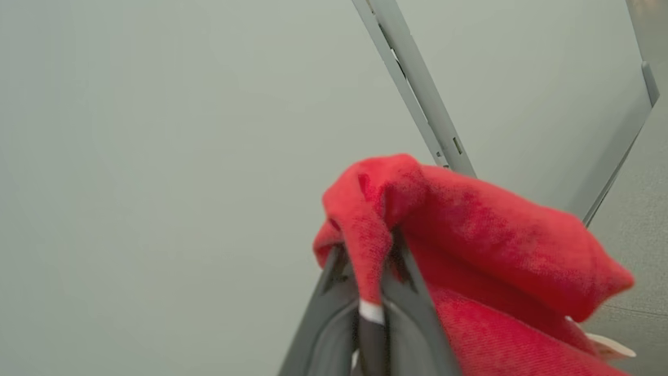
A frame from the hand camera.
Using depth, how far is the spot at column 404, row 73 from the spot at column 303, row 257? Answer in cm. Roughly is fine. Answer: 36
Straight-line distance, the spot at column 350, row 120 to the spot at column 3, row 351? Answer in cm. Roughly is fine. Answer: 50
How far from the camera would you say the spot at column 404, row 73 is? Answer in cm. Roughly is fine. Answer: 69
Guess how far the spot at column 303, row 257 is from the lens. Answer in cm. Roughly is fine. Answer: 56
